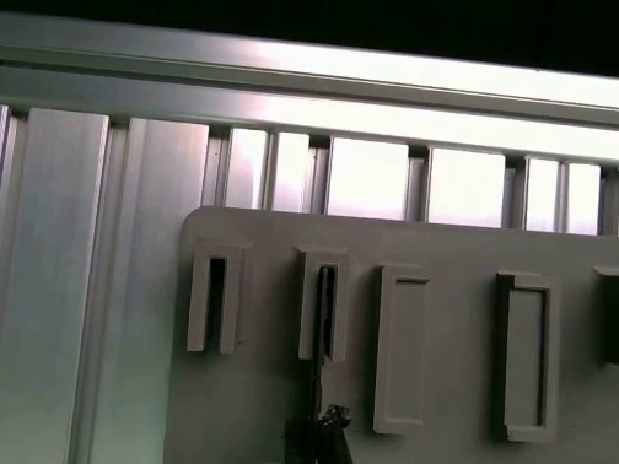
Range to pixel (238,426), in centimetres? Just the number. 17.7
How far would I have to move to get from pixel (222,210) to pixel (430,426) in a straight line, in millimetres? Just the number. 112
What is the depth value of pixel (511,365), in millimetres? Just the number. 178
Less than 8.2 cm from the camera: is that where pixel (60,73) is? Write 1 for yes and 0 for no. 0
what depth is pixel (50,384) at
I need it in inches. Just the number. 7.0
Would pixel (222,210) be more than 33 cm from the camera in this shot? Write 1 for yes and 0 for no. 0
